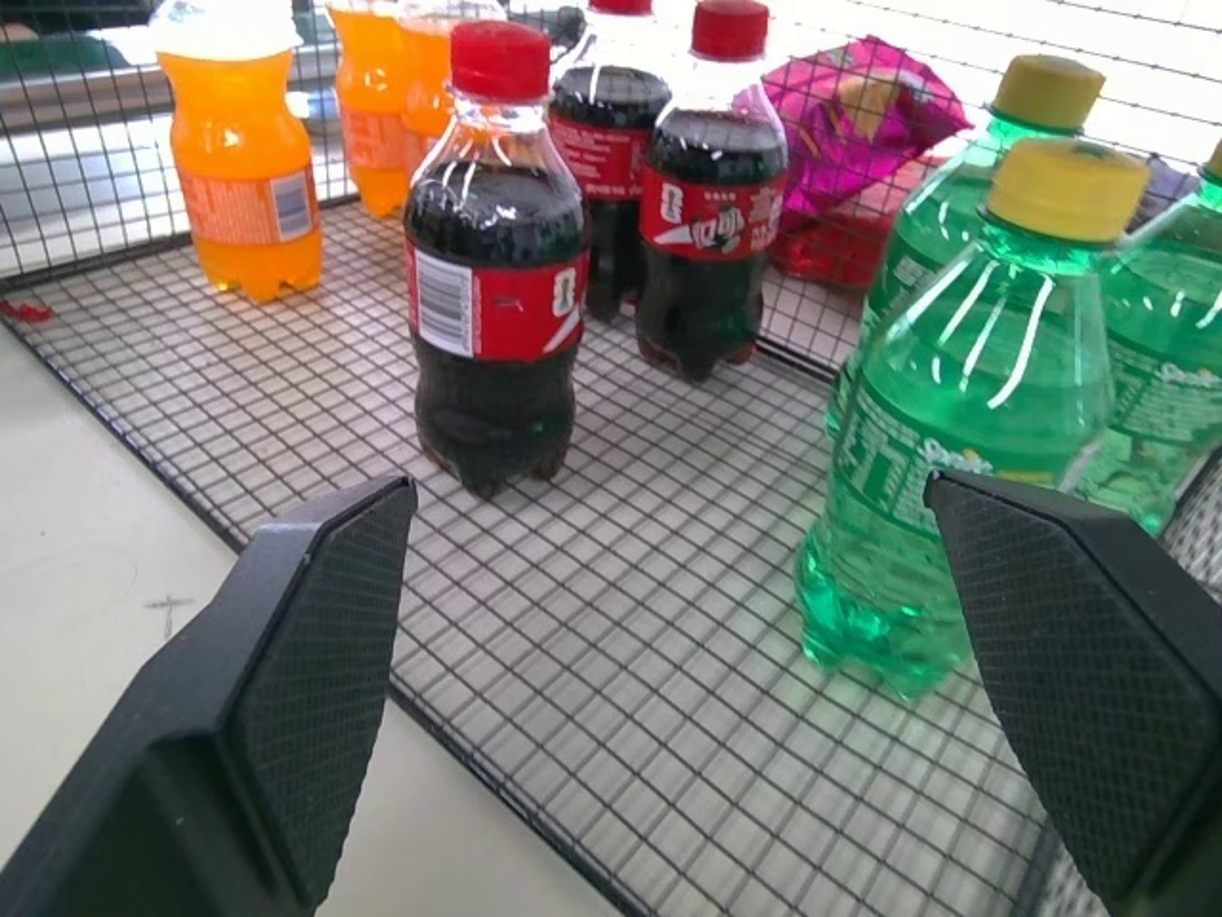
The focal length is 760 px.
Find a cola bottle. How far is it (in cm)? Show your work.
Position in the image: (499, 253)
Edges: (407, 262), (586, 255)
Span in pixels = sqrt((586 - 407)^2 + (262 - 255)^2) = 179 px
True span ≈ 6.0 cm
Distance from the camera = focal length * true span / span in pixels = 760 * 6.0 / 179 = 25.5 cm
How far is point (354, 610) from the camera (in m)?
0.079
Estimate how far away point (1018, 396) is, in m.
0.172
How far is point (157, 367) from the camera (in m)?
0.344
